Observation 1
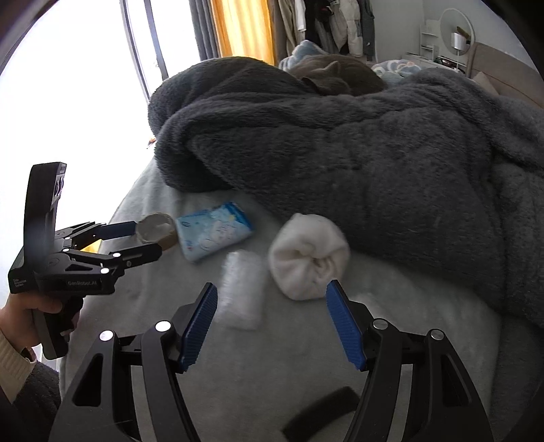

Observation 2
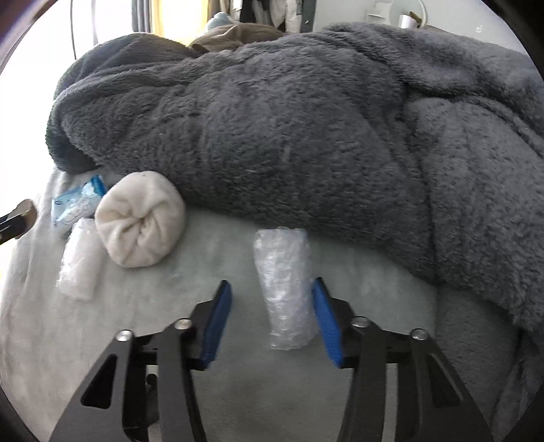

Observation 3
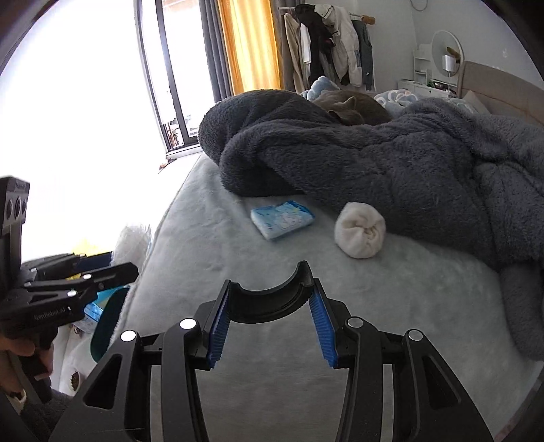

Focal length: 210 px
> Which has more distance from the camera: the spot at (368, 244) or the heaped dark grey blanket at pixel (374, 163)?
the heaped dark grey blanket at pixel (374, 163)
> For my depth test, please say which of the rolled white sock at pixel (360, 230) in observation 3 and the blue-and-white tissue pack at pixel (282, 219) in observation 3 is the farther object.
the blue-and-white tissue pack
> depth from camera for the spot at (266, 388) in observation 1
11.4 centimeters
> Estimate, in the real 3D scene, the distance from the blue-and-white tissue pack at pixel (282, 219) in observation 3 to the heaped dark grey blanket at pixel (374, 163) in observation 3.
15.5 centimeters
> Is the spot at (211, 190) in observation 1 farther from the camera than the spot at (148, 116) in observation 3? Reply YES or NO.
NO
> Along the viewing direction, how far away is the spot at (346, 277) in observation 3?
20.5 centimeters
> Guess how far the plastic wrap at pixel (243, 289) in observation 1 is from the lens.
15.0 centimeters
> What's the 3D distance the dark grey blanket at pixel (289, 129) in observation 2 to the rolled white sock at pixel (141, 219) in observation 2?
11.0 centimeters
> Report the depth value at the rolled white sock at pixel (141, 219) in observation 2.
11.8 centimeters
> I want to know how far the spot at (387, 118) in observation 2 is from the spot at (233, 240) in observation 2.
16.3 centimeters
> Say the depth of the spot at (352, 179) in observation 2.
11.2 centimeters
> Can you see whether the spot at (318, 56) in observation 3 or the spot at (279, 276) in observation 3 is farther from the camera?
the spot at (318, 56) in observation 3
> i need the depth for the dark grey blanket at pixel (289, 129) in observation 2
11.4 centimeters
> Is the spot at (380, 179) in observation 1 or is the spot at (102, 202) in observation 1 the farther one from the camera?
the spot at (102, 202) in observation 1
